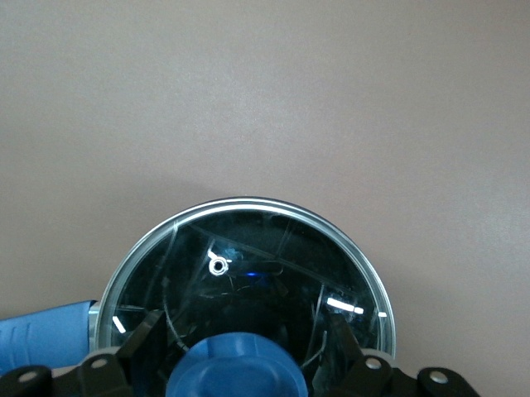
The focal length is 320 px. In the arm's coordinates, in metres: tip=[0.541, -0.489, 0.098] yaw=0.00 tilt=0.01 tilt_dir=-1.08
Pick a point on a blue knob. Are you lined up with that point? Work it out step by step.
Blue knob: pixel (239, 363)
Spot straight below the gripper: (247, 323)
Offset right in the image ≈ -0.001 m
Offset up in the image ≈ -0.003 m
Image right, in the arm's axes = (cos(yaw), sin(yaw)) = (cos(0.00), sin(0.00)) = (1.000, 0.000)
Image up, in the arm's axes = (-sin(yaw), cos(yaw)) = (0.000, 1.000)
Move = offset right × image right + offset up × image up = -0.001 × (1.000, 0.000) + (-0.003) × (0.000, 1.000) = (-0.001, -0.003) m
Target = tip + move = (0.541, -0.489) + (-0.001, -0.003) = (0.540, -0.492) m
Length of the move = √((-0.001)² + (-0.003)²) = 0.003 m
Lined up (within 0.02 m)? 0.003 < 0.02, so yes
